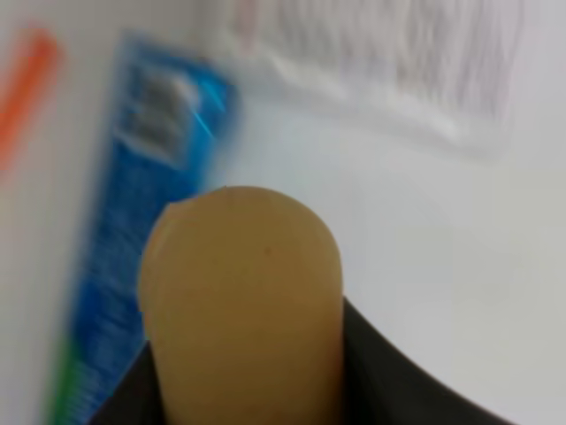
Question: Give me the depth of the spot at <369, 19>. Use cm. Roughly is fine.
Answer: 26 cm

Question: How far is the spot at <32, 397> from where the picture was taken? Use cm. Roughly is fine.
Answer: 31 cm

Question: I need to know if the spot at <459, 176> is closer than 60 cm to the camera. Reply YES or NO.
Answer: YES

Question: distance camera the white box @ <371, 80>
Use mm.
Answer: 258 mm

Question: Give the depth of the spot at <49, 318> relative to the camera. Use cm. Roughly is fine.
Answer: 30 cm

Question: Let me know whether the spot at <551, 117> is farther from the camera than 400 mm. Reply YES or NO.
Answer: NO

